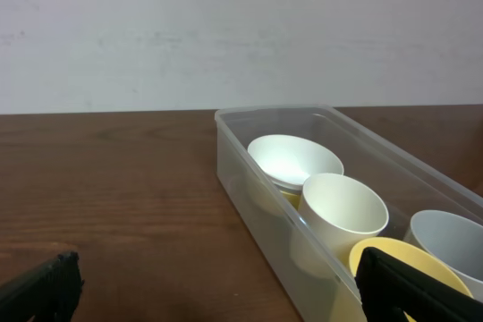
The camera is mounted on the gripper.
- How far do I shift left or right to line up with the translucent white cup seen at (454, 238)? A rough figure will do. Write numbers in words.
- Right by twenty-one centimetres
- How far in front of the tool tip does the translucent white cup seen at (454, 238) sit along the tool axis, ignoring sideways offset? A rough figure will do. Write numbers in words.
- Thirteen centimetres
